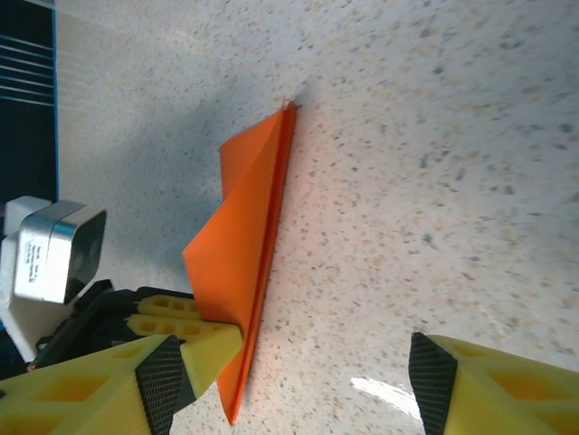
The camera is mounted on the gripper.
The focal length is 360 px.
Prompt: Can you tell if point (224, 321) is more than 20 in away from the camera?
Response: No.

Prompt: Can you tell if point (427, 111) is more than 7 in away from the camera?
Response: No.

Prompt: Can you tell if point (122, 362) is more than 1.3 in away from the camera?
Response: Yes.

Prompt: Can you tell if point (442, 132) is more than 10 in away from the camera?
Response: No.

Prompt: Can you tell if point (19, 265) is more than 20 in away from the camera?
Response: No.

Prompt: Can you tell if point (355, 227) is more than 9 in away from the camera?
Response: No.

